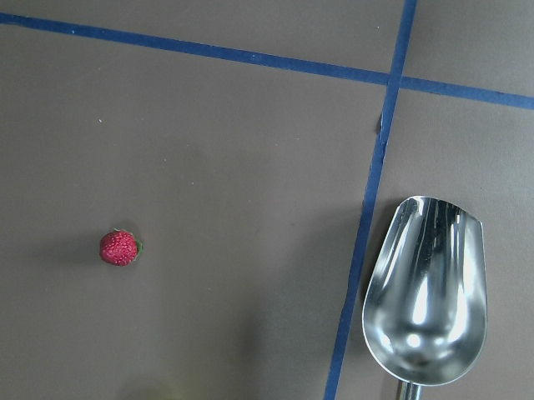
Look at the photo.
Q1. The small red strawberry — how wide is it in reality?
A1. 0.030 meters.

